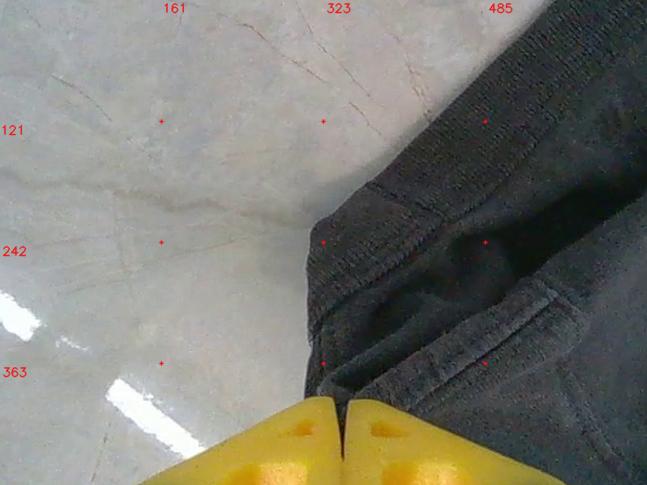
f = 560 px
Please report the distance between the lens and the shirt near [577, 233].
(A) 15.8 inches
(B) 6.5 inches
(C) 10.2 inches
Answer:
B
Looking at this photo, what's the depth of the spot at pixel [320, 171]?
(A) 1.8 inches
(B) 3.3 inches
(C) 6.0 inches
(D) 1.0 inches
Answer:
C
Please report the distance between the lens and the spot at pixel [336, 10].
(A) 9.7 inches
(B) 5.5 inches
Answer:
B
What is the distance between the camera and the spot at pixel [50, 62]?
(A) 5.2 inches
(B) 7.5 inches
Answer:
A
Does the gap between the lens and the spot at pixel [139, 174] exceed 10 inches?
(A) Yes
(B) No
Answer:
B
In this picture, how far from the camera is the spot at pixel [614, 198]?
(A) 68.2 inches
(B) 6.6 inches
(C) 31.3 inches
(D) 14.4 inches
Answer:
B
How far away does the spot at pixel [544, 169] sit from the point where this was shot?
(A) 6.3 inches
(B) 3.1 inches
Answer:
A
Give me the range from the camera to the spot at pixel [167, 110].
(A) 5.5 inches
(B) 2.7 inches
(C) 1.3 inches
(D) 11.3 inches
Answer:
A
